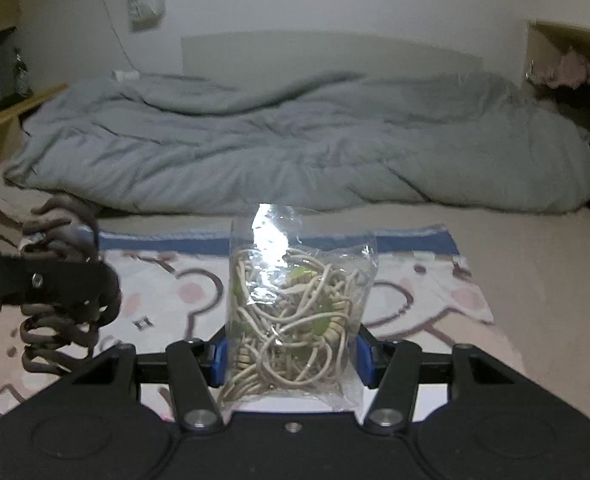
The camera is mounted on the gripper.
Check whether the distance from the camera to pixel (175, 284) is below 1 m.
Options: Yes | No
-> Yes
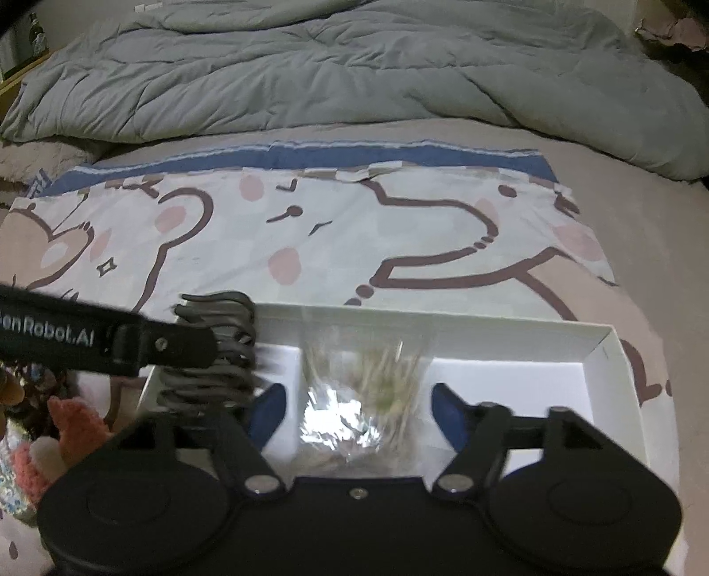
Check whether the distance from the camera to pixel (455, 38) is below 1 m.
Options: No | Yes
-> Yes
